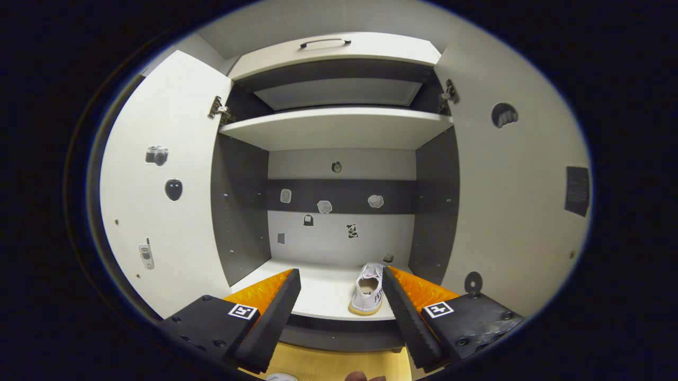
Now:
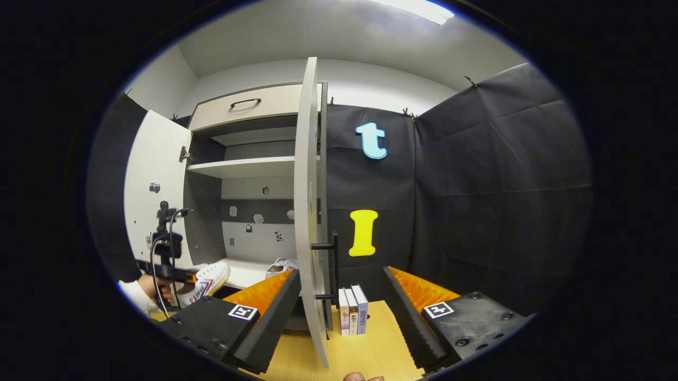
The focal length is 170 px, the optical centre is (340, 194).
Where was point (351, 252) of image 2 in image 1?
hidden
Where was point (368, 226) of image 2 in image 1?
hidden
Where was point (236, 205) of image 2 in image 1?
[290, 188]
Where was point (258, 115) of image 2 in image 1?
[347, 54]
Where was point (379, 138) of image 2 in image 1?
hidden
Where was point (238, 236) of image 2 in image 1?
[291, 231]
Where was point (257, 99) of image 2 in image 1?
[344, 40]
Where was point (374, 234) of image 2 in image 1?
hidden
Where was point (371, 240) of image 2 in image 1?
hidden
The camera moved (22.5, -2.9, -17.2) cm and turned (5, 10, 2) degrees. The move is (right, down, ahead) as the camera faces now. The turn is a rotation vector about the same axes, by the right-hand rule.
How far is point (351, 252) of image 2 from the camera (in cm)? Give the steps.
Same point in image 1: hidden, so can't triangulate
Estimated depth ≈ 99.9 cm
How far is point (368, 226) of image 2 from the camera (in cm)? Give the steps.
Same point in image 1: hidden, so can't triangulate
Estimated depth ≈ 101.8 cm
